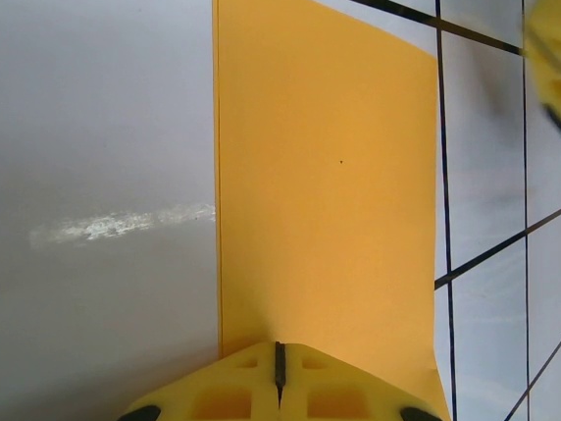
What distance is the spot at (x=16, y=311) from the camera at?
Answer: Around 6 cm.
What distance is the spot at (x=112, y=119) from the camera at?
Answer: Around 7 cm.
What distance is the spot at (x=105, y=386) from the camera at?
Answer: Around 7 cm.
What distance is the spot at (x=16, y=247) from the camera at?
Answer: Around 6 cm.
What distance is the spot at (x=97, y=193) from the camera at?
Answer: Around 7 cm.
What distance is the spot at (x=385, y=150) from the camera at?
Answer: Around 13 cm.
